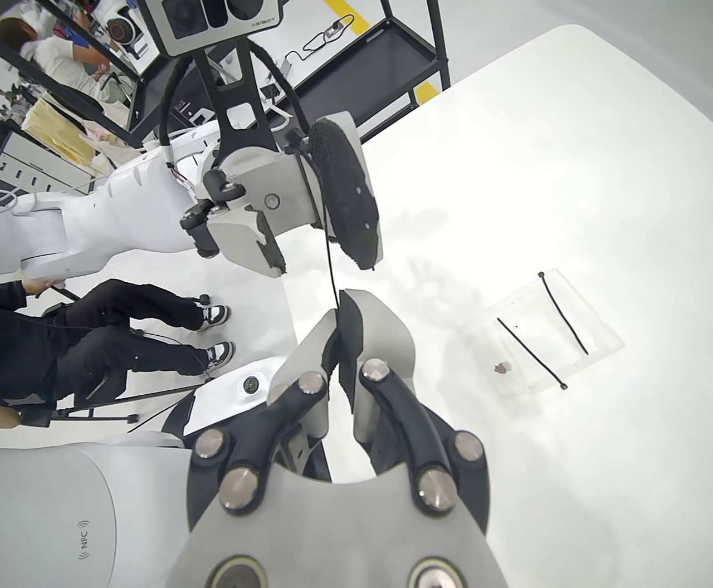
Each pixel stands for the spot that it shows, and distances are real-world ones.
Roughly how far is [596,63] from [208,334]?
56.58 inches

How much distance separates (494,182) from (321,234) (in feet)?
0.875

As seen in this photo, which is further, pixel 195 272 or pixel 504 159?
pixel 195 272

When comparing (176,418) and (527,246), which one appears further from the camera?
(176,418)

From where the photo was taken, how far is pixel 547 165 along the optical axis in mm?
328

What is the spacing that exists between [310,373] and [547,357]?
292 millimetres

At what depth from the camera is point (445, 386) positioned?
12.10 inches

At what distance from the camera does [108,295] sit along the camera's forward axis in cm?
88.9

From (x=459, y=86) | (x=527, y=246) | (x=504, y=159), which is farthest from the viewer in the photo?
(x=459, y=86)

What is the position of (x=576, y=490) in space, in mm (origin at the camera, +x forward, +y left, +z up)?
(230, -212, -196)

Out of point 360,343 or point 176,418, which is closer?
point 360,343

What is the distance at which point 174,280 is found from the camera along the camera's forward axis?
1445 millimetres

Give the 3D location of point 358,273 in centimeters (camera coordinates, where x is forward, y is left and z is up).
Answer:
(40.0, -1.1, 1.4)

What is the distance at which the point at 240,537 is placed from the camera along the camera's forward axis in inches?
1.89

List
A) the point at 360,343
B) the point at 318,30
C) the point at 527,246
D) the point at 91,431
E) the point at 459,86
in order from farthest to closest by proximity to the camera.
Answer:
the point at 318,30 → the point at 91,431 → the point at 459,86 → the point at 527,246 → the point at 360,343

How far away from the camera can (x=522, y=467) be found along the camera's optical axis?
0.835ft

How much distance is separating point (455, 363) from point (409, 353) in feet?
0.819

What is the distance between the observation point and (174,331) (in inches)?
50.86

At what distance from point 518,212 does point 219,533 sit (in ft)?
1.274

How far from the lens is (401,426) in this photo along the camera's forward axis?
2.73 inches

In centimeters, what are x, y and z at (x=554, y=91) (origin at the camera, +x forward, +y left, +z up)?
(35.2, -28.6, 26.8)

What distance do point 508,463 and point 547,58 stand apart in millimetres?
549

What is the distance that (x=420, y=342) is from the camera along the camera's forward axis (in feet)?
1.097
